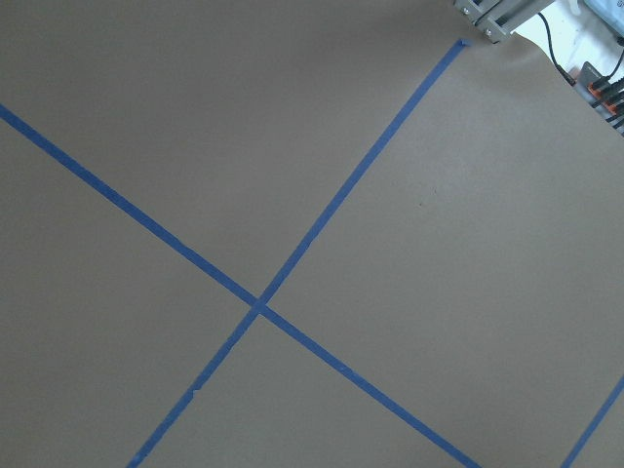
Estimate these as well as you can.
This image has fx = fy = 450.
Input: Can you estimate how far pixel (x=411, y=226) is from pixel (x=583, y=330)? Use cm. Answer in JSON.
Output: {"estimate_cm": 23.8}
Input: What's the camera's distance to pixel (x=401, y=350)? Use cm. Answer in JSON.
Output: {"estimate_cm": 47.7}
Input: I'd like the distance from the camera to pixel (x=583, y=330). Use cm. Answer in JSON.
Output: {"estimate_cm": 51.4}
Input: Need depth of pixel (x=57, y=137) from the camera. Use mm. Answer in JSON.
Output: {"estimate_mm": 416}
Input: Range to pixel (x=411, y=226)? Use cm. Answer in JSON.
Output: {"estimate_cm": 47.7}
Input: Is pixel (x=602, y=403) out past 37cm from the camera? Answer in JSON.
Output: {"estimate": true}
